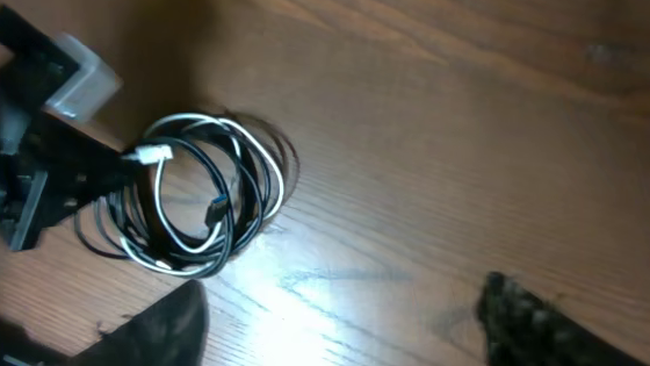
How far back from the lens is point column 211, row 122 in inches? Reply in plain English.
=> From the viewpoint of this photo, point column 211, row 122 is 13.3 in away.
Looking at this photo, what's the depth of point column 288, row 198 in inches? Reply in plain English.
=> The z-distance from the camera to point column 288, row 198 is 13.3 in.
Need the closer of point column 514, row 63 and point column 563, row 343 to the camera. Reply in plain English.
=> From the camera's viewpoint, the closer of point column 514, row 63 and point column 563, row 343 is point column 563, row 343.
Would you say point column 518, row 26 sits under 20 in away from the camera?
=> yes
At what distance from the camera does point column 199, row 150 appear in inches? Reply in plain English.
=> The estimated depth of point column 199, row 150 from the camera is 13.4 in.
From the camera, how far is point column 533, row 52 in inches? Reply in plain English.
=> The estimated depth of point column 533, row 52 from the camera is 11.8 in.
